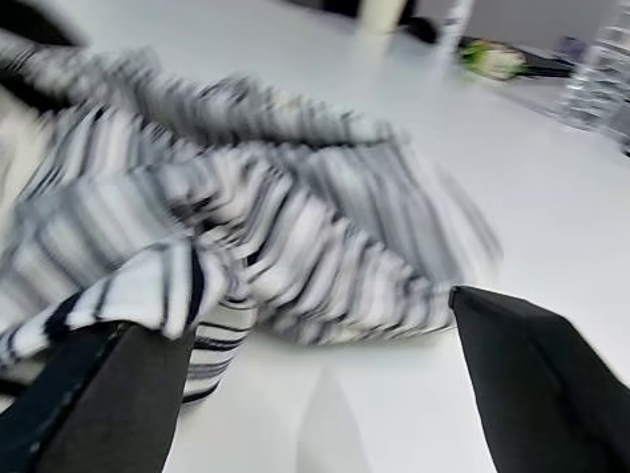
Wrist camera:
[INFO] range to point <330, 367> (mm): 159
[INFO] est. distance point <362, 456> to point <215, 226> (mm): 97
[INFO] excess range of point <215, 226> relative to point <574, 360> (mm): 93
